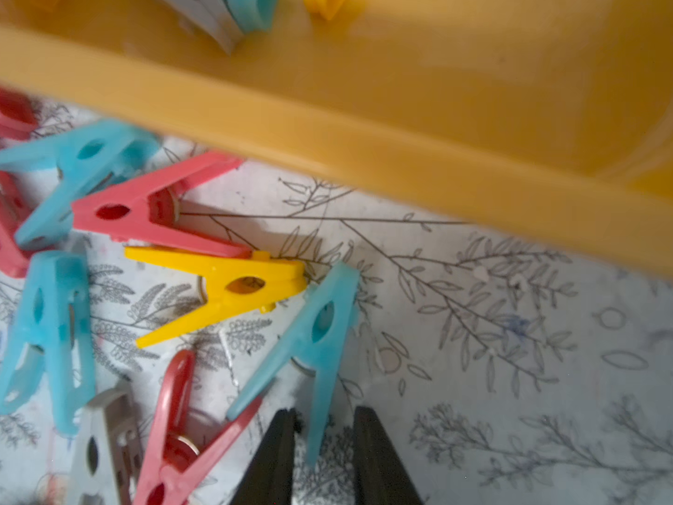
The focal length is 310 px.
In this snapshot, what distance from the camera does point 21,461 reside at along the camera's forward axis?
0.115 meters

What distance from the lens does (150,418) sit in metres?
0.108

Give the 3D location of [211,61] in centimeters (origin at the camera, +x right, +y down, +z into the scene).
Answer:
(-3.9, -5.6, 9.6)

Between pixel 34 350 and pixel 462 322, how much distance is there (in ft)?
0.467

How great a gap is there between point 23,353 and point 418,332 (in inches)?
5.14

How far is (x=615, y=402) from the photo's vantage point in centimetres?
9.3

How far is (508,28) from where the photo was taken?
0.088m

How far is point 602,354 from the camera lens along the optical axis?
93 millimetres

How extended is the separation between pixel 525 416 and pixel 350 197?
0.080m

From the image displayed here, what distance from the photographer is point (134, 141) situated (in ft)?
0.309

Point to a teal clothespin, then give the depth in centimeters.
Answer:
(311, 335), 9.4 centimeters

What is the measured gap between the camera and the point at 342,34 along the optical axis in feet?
0.302

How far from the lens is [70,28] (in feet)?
0.326

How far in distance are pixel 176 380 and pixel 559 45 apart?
146mm

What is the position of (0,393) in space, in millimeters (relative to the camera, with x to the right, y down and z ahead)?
(-114, 44, 101)
